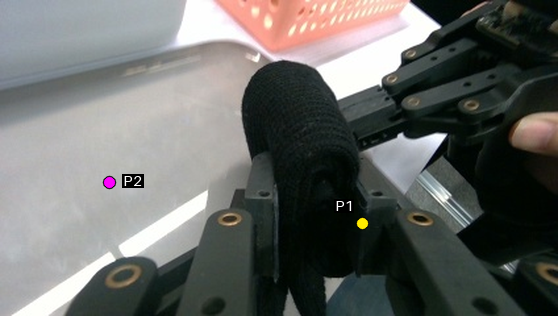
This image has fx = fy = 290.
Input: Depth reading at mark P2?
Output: ~131 millimeters
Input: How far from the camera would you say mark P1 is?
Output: ~72 millimeters
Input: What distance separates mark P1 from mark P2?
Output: ~116 millimeters
